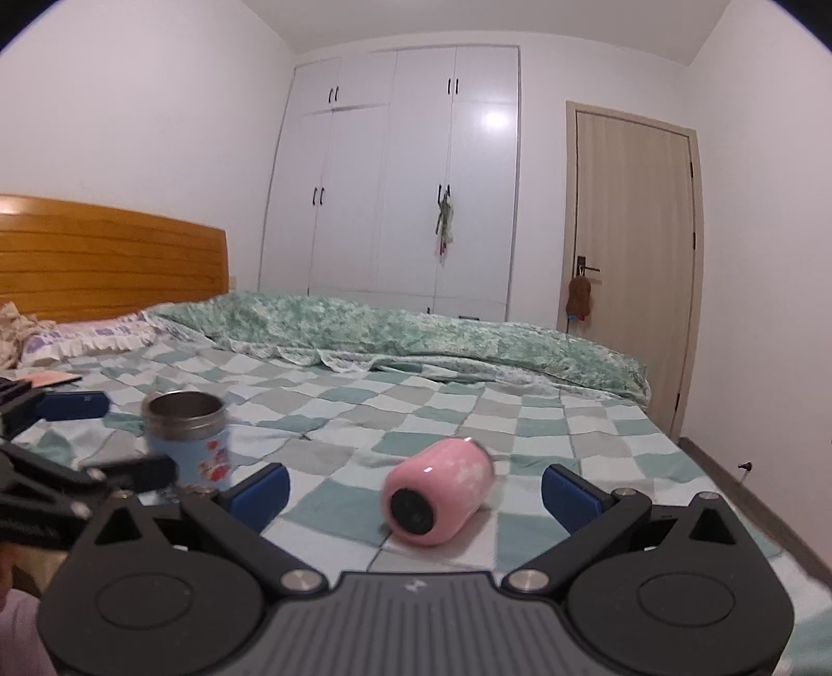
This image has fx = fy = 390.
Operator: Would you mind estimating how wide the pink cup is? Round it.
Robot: 8 centimeters
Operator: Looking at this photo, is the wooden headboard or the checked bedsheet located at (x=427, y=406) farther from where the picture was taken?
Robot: the wooden headboard
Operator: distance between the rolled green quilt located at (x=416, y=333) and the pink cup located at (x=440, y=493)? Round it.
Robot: 87 centimeters
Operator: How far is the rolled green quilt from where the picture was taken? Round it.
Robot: 115 centimeters
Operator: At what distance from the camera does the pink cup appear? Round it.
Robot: 31 centimeters
